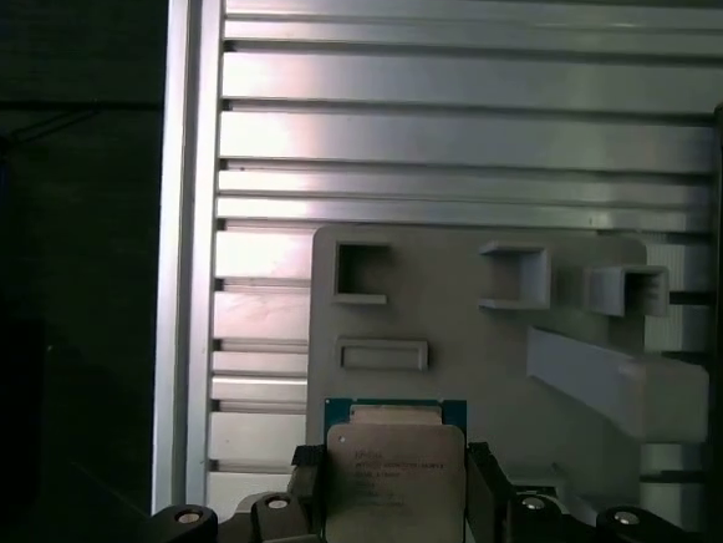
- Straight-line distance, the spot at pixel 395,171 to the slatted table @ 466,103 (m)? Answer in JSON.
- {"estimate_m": 0.065}
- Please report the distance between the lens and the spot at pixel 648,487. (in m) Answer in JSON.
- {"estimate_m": 0.324}
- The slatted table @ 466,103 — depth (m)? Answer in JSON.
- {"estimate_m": 0.328}
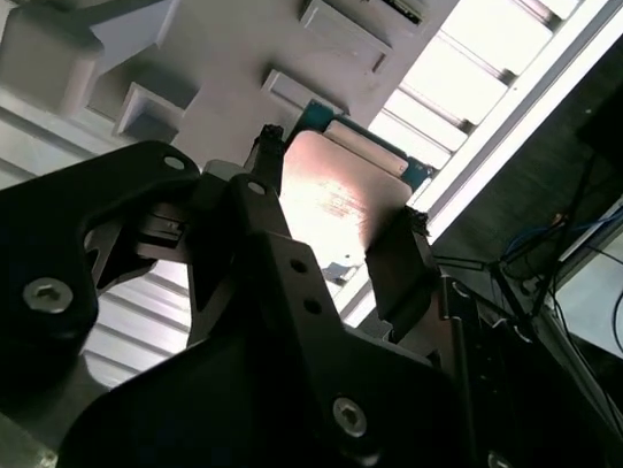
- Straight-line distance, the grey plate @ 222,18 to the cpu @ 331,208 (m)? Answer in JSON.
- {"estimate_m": 0.181}
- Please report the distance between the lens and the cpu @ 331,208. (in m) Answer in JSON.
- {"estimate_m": 0.151}
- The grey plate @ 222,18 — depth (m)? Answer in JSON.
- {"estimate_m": 0.271}
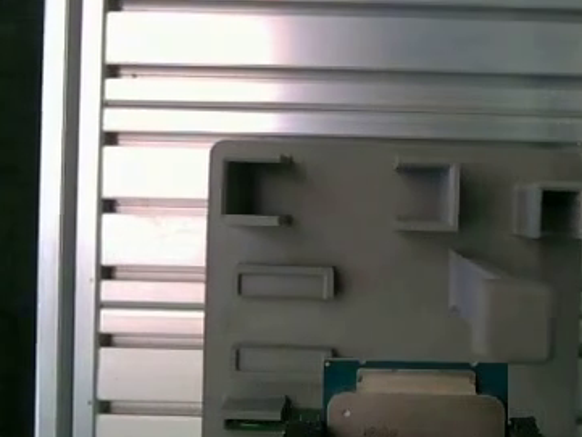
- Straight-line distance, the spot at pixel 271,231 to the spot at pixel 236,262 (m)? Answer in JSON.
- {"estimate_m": 0.027}
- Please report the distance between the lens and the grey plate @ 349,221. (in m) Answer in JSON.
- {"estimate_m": 0.371}
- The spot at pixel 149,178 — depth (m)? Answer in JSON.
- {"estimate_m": 0.393}
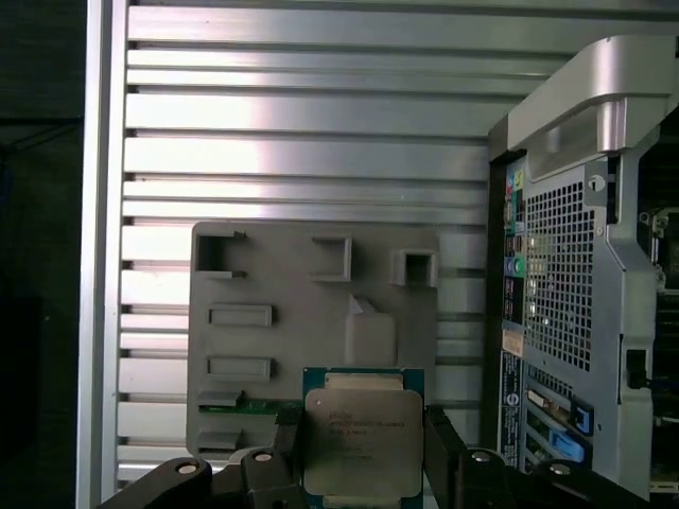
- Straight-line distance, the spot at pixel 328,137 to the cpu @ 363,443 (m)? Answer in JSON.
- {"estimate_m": 0.290}
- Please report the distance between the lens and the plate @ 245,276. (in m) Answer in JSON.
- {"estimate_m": 0.371}
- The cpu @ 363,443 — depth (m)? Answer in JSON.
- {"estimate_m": 0.150}
